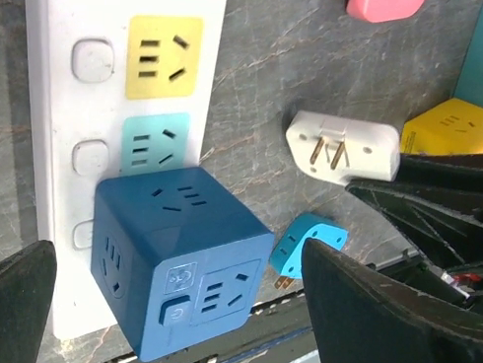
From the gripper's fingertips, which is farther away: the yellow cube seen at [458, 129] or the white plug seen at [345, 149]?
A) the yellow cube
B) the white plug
A)
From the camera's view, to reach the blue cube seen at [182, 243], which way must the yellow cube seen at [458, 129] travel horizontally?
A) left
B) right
A)
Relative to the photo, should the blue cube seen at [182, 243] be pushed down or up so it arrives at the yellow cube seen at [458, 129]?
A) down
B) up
B)
